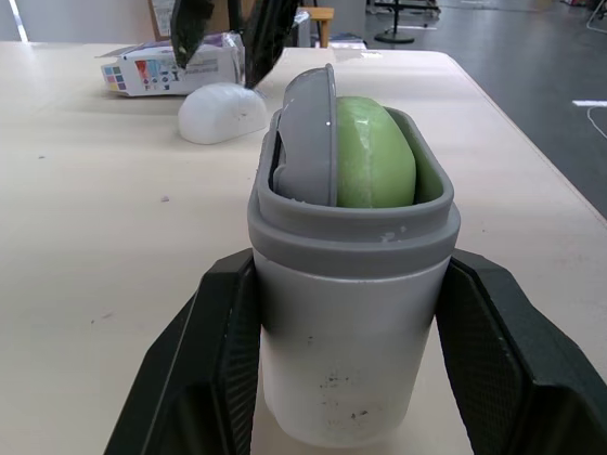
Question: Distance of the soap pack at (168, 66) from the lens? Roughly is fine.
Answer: 349 mm

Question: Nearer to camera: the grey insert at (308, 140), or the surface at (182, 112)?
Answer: the grey insert at (308, 140)

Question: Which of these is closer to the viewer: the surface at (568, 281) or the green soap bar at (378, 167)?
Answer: the green soap bar at (378, 167)

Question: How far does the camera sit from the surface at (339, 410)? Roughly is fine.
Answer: 92 mm

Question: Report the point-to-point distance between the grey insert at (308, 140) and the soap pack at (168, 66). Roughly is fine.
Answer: 310 mm

